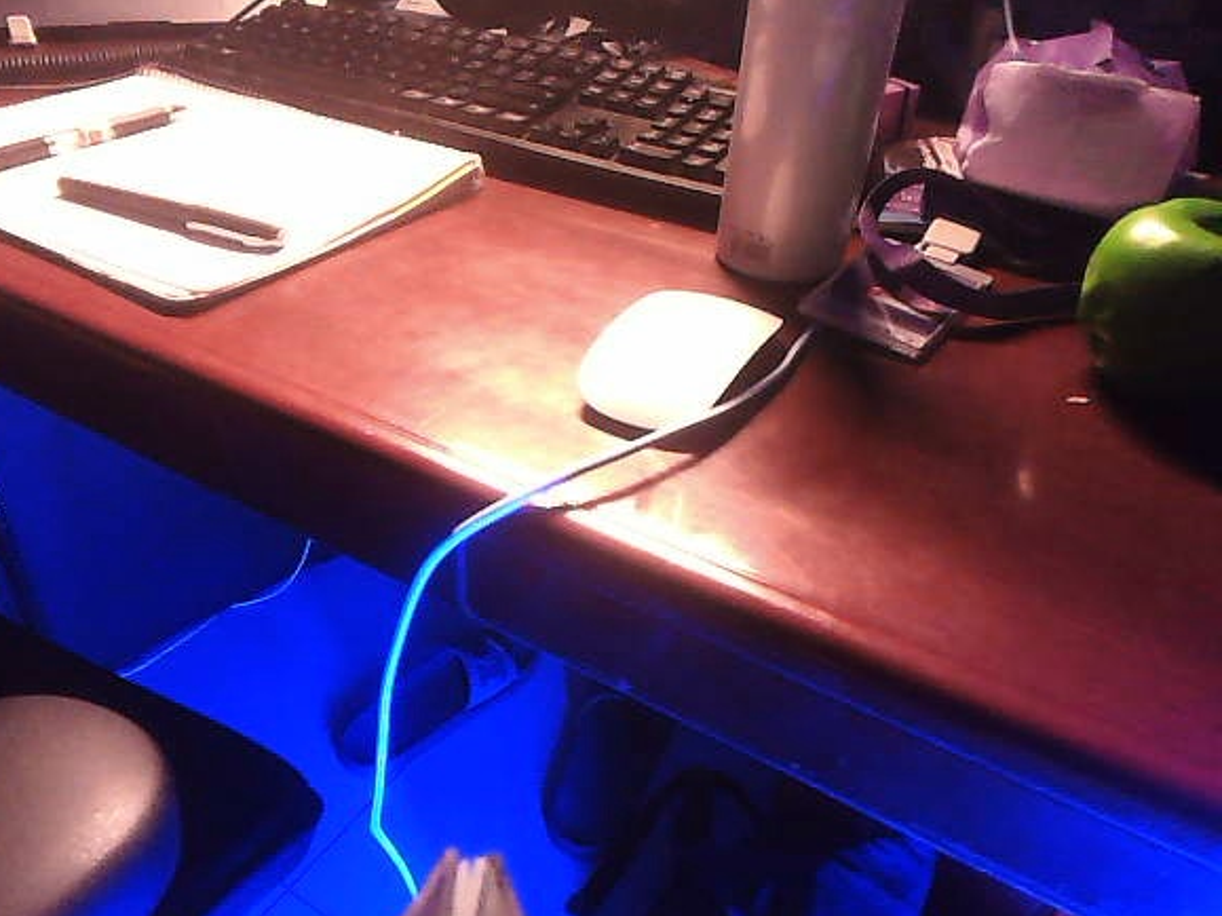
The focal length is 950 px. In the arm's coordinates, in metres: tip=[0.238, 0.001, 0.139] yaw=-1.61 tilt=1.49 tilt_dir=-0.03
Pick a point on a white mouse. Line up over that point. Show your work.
White mouse: at (674, 357)
Where the gripper would land: below the picture
Gap right in the picture: about 0.050 m
Gap up in the picture: about 0.287 m
Picture right, in the arm's axes = (cos(yaw), sin(yaw)) = (cos(-1.61), sin(-1.61)) = (-0.039, -0.999)
Picture up, in the arm's axes = (-sin(yaw), cos(yaw)) = (0.999, -0.039)
Move = gap right * picture right + gap up * picture up = 0.050 * (-0.039, -0.999) + 0.287 * (0.999, -0.039) = (0.285, -0.061) m
Goal = tip + move = (0.238, 0.001) + (0.285, -0.061) = (0.523, -0.060) m
Length of the move = sqrt(0.285^2 + (-0.061)^2) = 0.291 m
Lined up before moving (within 0.02 m)? 0.291 >= 0.02, so no
